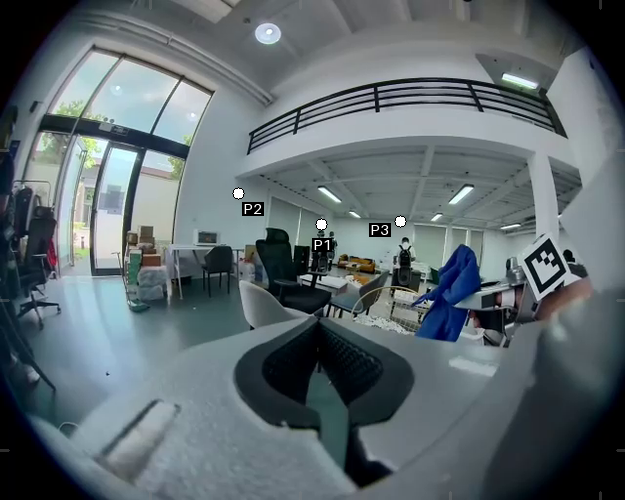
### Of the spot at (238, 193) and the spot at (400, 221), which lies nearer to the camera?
The spot at (238, 193).

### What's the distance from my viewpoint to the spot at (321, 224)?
19.2ft.

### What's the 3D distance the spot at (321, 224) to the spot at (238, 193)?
11.1ft.

